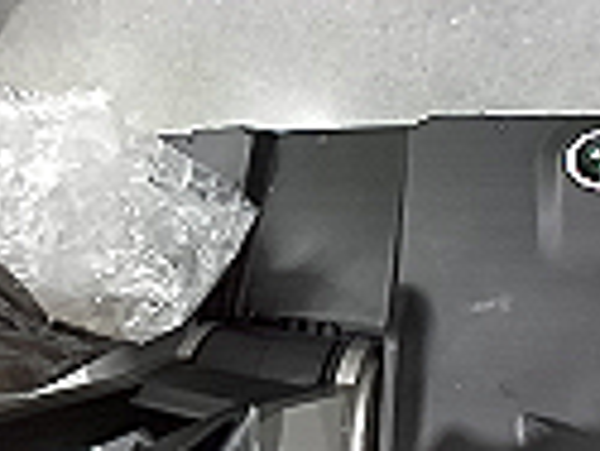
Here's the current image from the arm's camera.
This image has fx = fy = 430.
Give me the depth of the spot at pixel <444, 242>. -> 401 mm
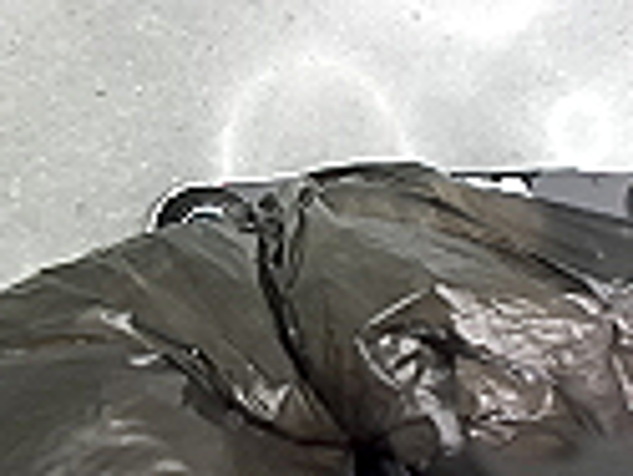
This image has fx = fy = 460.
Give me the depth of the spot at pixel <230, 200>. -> 496 mm
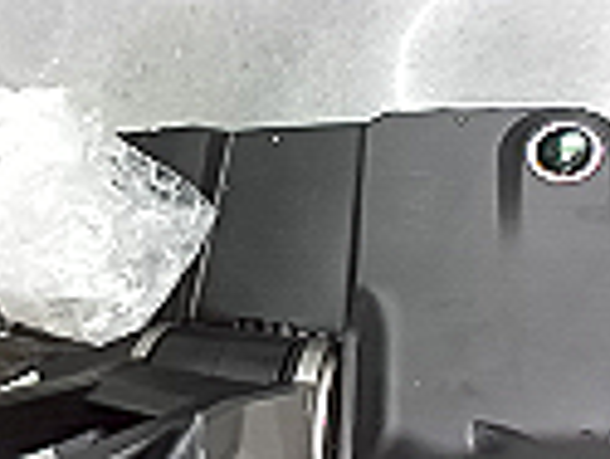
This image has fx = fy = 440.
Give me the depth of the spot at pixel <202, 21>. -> 875 mm
